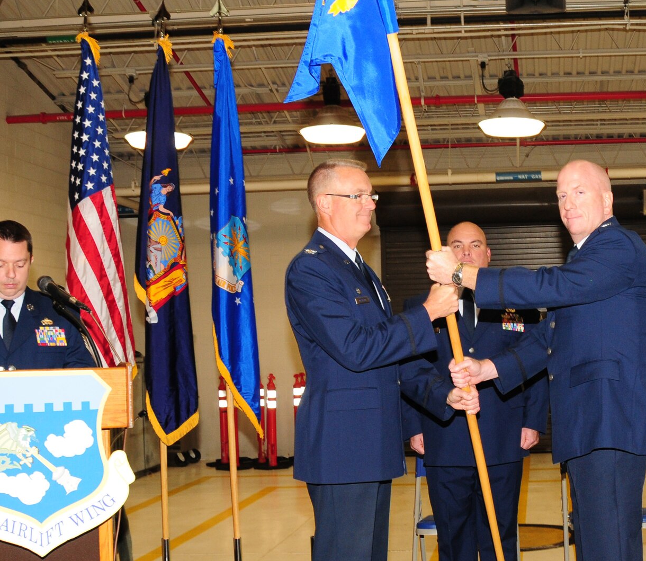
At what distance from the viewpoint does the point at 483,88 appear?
30.0ft

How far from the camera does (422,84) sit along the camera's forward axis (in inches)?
407

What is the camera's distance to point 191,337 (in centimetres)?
490

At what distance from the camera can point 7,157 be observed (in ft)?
34.4

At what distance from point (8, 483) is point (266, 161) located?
10.2 meters

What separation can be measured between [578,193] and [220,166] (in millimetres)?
2369

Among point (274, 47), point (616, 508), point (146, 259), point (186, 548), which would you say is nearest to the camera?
point (616, 508)

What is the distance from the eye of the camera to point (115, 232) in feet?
16.2

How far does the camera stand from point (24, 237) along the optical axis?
12.0ft

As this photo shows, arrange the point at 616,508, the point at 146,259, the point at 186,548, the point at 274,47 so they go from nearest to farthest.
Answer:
the point at 616,508
the point at 146,259
the point at 186,548
the point at 274,47

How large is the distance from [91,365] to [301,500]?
16.5ft

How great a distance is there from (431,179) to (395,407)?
26.3 ft

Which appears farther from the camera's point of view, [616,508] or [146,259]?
[146,259]

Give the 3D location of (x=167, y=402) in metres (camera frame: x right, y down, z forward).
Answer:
(-0.83, 0.66, 4.75)

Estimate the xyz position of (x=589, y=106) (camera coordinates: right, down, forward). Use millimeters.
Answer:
(3432, -2245, 11026)

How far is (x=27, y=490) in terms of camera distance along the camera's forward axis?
2664 millimetres

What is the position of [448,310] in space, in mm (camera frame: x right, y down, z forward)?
(410, 97, 2820)

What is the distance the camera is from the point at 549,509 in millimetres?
7448

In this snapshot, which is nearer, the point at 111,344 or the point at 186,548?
the point at 111,344

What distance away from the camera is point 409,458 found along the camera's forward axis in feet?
37.7

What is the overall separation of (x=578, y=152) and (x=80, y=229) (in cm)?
879

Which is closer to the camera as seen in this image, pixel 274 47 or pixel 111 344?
pixel 111 344

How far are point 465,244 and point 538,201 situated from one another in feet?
23.0
